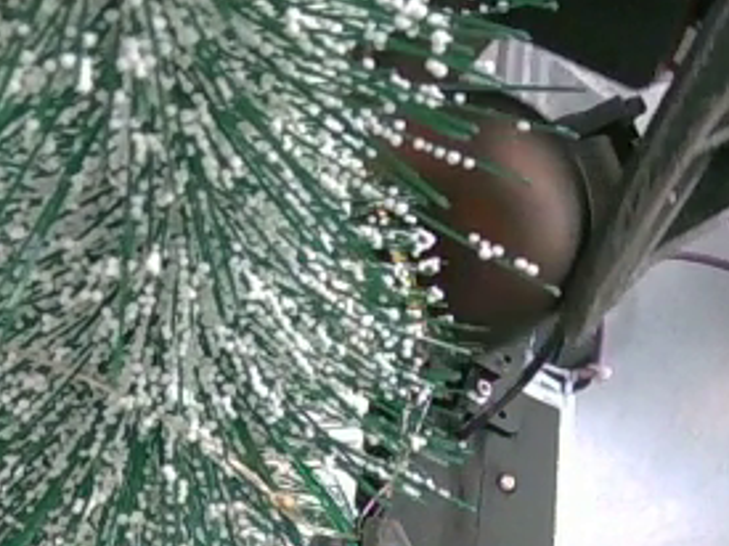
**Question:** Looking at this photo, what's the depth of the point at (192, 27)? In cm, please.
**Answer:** The point at (192, 27) sits about 11.7 cm away.

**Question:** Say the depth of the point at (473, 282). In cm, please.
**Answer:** Roughly 16.8 cm.

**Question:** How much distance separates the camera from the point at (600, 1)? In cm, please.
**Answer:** It's roughly 22.4 cm from the lens.

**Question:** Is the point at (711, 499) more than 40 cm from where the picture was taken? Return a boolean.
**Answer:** true

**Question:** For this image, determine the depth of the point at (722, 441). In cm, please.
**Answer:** Maybe 73.8 cm.

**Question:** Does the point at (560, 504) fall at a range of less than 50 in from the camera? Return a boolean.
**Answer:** true

